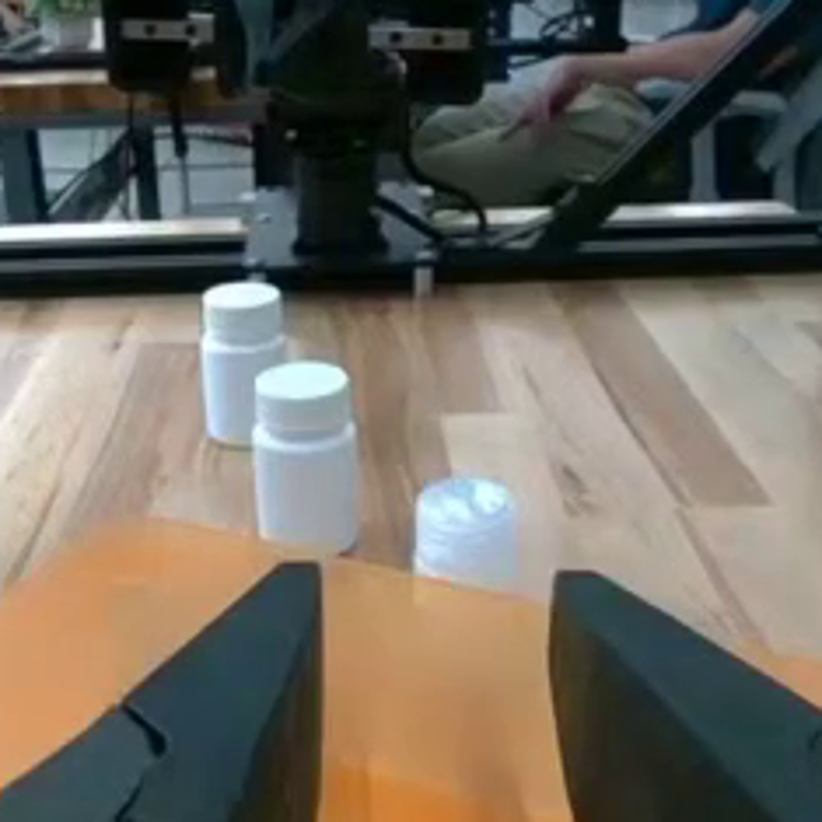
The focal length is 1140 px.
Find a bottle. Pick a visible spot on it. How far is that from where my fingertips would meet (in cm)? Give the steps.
Where the fingertips would meet: at (452, 630), depth ≈ 11.0 cm
Bottle: at (306, 404), depth ≈ 42.7 cm
Forward = object depth − fingertip depth = 42.7 − 11.0 = 31.7 cm
Right of the fingertips ≈ -2.6 cm
Down from the fingertips ≈ -3.0 cm
Distance = √(forward² + right² + down²) = √(31.7² + (-2.6)² + (-3.0)²) = 31.9 cm
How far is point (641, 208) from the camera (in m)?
0.847
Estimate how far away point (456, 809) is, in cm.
32.7
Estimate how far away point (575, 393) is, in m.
0.599
